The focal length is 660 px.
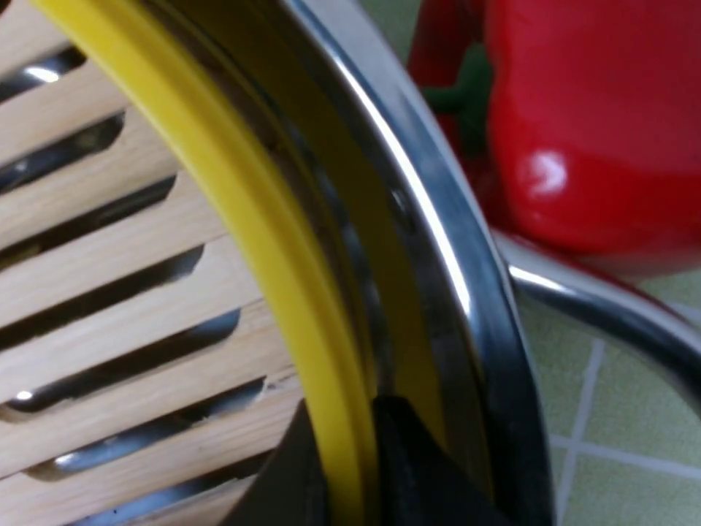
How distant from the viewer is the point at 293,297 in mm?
82

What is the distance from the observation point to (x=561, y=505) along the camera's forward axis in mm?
160

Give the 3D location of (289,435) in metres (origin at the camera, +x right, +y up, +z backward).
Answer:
(-0.009, -0.027, -0.101)

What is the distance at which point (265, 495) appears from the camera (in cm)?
8.2

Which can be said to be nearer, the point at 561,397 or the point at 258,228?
the point at 258,228

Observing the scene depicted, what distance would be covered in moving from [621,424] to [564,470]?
0.017 metres

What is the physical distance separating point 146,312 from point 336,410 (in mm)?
55

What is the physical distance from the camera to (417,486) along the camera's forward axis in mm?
84

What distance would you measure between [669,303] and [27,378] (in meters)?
0.140

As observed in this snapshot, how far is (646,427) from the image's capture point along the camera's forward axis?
0.517 feet

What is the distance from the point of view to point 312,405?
8.5 centimetres

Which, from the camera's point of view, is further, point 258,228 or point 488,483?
point 488,483

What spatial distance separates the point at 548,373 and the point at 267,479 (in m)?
0.092

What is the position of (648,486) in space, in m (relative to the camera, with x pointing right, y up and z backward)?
(0.070, -0.053, -0.158)

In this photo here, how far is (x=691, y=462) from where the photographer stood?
158 mm

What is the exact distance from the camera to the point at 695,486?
0.519ft

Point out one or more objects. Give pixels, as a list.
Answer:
- red pepper (615, 125)
